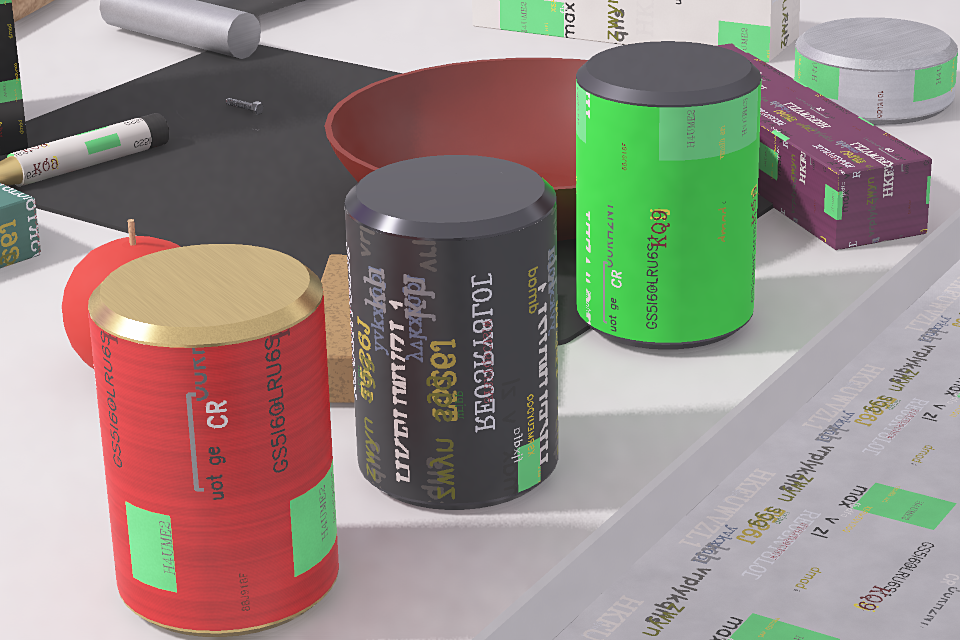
The marker located at column 84, row 150 — depth? A rough figure will do.
109 centimetres
Estimate the distance from the camera to the can located at column 216, row 437. A rough figure will do.
67 centimetres
What is the Euclidean distance between pixel column 42, row 457 and the marker located at column 84, row 150? A rough figure will do.
30 centimetres
From where this photo was taken, how far away is pixel column 143, row 203? A rough figure will do.
105 centimetres
which is deeper pixel column 54, row 96 or pixel column 429, row 313
Pixel column 54, row 96
Ranking pixel column 42, row 457 and pixel column 718, row 611 by distance from the camera, which comes out farther?
Pixel column 718, row 611
How much distance lies between pixel column 718, row 611 and the can located at column 216, row 437, point to point? A rough figure will do.
139 centimetres
